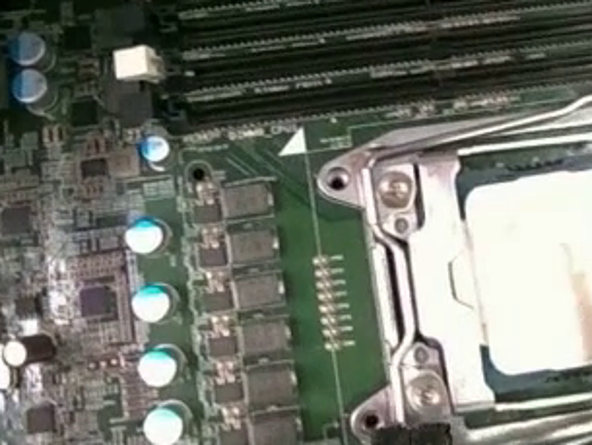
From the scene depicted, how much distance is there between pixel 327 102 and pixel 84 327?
76 mm

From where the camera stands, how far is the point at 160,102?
0.171m

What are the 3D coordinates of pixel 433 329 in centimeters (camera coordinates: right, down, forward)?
(3.1, 2.4, 17.2)

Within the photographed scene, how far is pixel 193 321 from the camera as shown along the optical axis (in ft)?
0.592

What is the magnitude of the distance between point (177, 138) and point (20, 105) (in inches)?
1.51

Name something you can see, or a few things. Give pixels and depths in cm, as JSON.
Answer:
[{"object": "cpu", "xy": [556, 276], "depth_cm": 17.1}]

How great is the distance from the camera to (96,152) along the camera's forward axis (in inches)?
7.26

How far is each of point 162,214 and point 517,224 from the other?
0.268 ft

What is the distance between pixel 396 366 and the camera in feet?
0.570

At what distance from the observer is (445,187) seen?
0.175 metres

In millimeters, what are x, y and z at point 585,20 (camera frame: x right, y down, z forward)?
(71, -50, 182)

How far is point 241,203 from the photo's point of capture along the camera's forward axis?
17.6 centimetres

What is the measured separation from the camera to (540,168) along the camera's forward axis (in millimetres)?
175

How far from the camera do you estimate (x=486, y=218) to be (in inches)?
6.80

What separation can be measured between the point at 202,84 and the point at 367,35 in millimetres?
41
